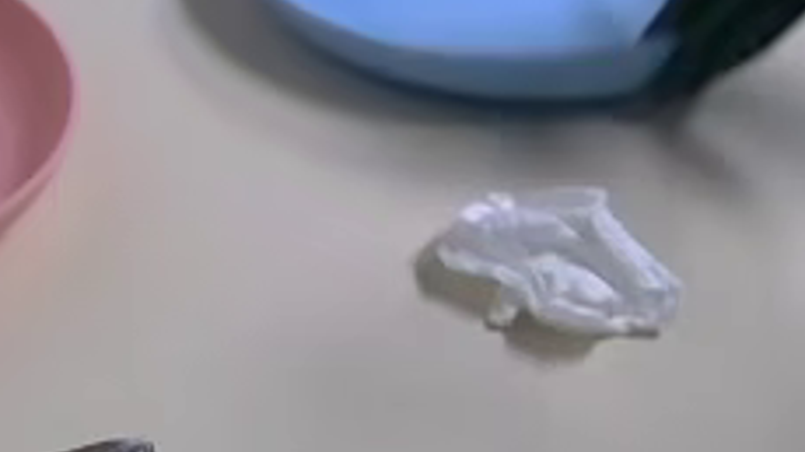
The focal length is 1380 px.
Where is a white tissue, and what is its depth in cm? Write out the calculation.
Location: (558, 261)
Edges: (442, 262), (659, 262)
Apparent span = 659 - 442 = 217 px
Real span ~ 6.0 cm
Depth = focal length * real span / apparent span = 1380 * 6.0 / 217 = 38.2 cm
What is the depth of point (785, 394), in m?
0.37
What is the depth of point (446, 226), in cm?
40.3
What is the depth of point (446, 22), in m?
0.50
